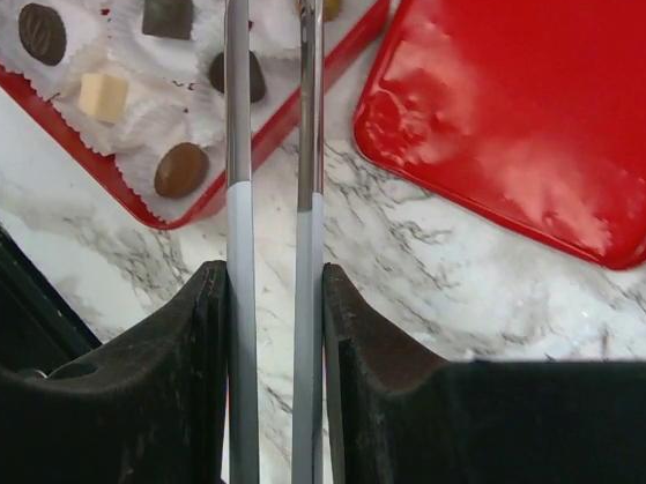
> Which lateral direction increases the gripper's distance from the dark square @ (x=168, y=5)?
right
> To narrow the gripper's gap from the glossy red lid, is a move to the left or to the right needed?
right
